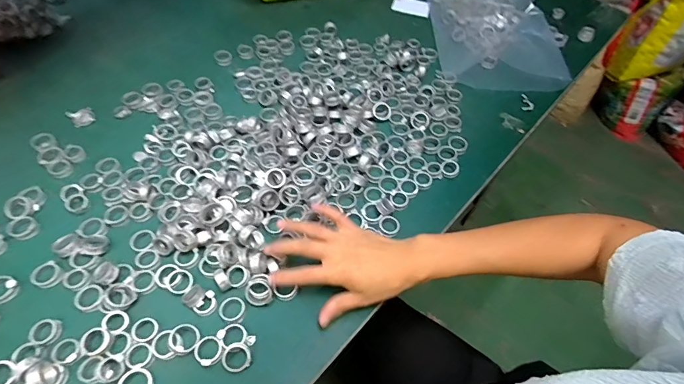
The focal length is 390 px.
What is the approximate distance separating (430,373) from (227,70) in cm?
56.1

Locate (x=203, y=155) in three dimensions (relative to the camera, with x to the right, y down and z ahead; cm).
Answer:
(-18.3, -4.9, 52.6)

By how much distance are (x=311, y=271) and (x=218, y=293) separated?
0.359 feet

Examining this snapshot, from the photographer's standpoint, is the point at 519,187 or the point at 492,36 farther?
the point at 519,187

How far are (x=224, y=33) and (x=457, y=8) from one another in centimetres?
45.0

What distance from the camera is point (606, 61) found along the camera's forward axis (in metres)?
1.484

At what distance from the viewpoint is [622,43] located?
1419mm

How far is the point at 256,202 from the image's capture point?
0.481 metres

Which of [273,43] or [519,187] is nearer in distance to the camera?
[273,43]

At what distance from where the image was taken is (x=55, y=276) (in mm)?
435

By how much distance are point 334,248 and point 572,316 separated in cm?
95.7

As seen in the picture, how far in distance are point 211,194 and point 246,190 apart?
1.62 inches

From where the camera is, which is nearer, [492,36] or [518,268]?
[518,268]

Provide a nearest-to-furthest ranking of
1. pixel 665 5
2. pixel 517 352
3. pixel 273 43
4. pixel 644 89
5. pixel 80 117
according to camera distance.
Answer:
pixel 80 117 → pixel 273 43 → pixel 517 352 → pixel 665 5 → pixel 644 89

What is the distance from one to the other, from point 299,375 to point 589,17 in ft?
2.826

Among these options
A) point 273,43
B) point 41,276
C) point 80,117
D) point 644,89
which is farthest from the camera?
point 644,89

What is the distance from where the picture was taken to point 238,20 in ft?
2.424

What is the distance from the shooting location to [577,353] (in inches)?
41.93

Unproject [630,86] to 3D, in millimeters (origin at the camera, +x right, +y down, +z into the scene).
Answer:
(1149, -423, 1477)

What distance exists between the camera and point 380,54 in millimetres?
685

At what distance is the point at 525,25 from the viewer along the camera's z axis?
71.8cm

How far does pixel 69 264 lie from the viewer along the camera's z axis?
0.442 m

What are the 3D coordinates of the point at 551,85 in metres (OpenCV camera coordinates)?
(0.343, -0.175, 0.613)
